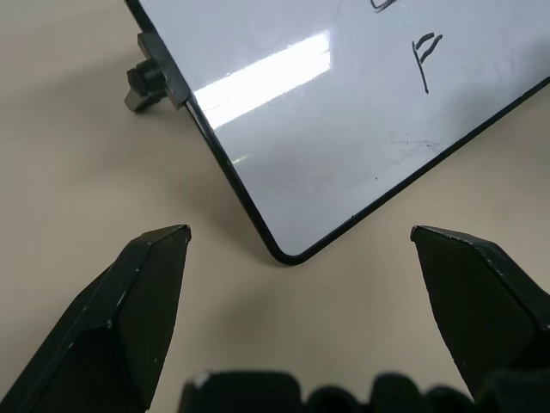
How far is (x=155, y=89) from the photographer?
12.4cm

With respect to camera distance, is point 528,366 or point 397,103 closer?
point 528,366

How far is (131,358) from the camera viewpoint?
6.4cm

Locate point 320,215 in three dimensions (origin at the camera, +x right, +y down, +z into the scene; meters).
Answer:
(0.020, 0.003, 0.151)

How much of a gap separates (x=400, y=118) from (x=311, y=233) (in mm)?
72

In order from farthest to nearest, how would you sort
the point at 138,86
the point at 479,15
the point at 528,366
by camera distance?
the point at 479,15 → the point at 138,86 → the point at 528,366

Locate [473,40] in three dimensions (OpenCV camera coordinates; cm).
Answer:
(10.5, -8.9, 17.8)

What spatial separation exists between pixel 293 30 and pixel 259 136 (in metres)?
0.048

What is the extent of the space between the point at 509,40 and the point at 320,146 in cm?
13.4

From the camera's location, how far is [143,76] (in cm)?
12.0

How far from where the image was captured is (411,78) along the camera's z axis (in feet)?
0.542

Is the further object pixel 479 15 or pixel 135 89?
pixel 479 15

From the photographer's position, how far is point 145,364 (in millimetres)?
69

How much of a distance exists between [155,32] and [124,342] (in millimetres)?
111

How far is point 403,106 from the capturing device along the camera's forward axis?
0.539ft

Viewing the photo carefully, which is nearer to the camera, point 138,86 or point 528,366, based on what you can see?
point 528,366

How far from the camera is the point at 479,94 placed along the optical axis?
0.180 m

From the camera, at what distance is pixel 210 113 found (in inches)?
5.21

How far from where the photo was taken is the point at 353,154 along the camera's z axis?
0.156m

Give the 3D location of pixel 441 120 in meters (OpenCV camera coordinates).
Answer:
(0.085, -0.045, 0.172)

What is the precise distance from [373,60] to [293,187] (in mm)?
72

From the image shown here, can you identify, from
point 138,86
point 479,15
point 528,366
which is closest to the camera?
point 528,366

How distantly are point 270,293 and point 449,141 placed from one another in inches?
4.72
